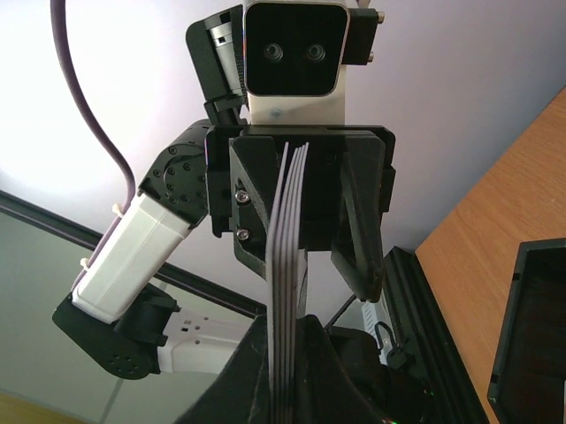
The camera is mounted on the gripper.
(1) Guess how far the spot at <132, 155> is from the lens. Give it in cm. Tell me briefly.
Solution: The spot at <132, 155> has a depth from the camera of 62.8cm.
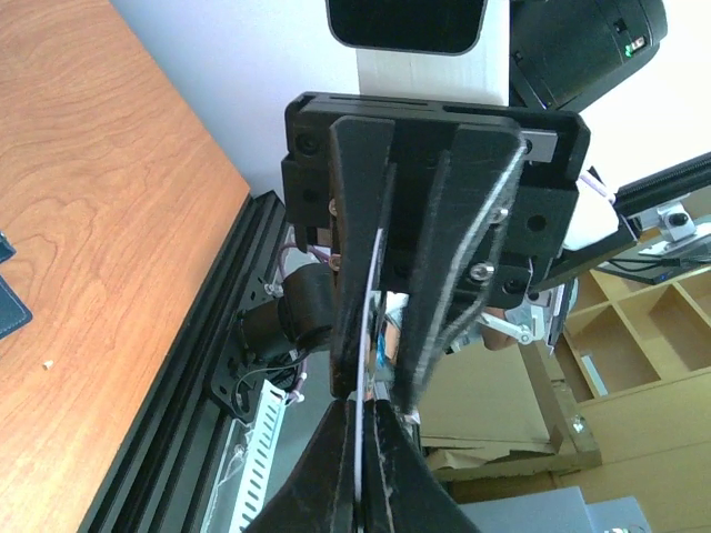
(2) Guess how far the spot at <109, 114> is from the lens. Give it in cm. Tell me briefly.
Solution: The spot at <109, 114> has a depth from the camera of 45.9cm.
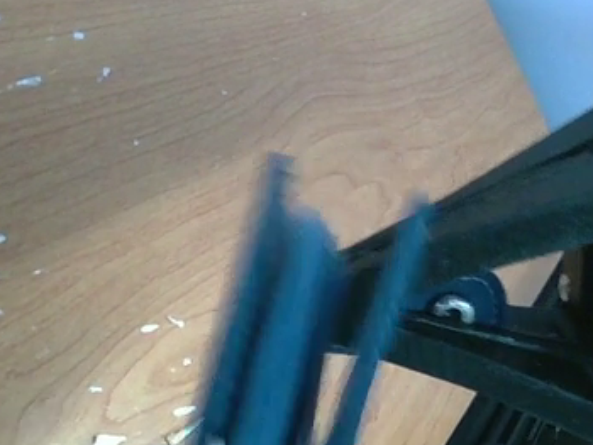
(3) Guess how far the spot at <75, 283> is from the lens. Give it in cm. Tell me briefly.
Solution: The spot at <75, 283> has a depth from the camera of 24.6cm.
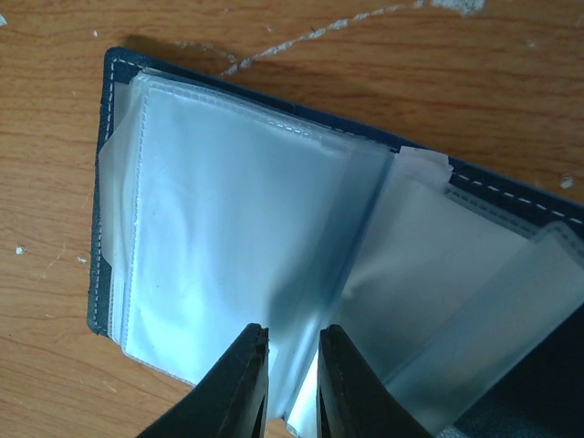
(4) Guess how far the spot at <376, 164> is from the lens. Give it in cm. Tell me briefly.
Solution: The spot at <376, 164> has a depth from the camera of 8.0cm.
